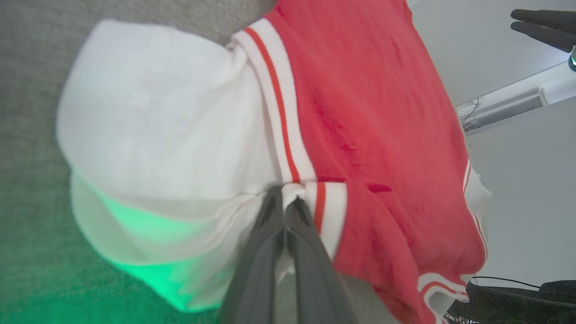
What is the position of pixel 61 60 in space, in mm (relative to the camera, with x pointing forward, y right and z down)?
(59, -64, -27)

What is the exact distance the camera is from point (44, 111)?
0.179ft

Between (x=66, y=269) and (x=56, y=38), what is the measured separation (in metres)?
0.065

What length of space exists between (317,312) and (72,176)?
0.074m

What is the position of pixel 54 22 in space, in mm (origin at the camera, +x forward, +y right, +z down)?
(59, -67, -39)

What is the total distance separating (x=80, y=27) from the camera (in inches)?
2.48

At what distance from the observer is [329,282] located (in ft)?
0.203

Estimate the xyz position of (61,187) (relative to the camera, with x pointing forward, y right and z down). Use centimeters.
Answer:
(5.5, -5.9, 0.8)

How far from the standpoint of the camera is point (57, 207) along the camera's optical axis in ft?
0.180

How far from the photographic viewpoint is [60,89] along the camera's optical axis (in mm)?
58

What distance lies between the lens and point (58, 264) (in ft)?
0.178

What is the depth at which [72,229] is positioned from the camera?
5.7cm

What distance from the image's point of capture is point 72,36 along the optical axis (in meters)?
0.061

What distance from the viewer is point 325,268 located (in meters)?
0.066
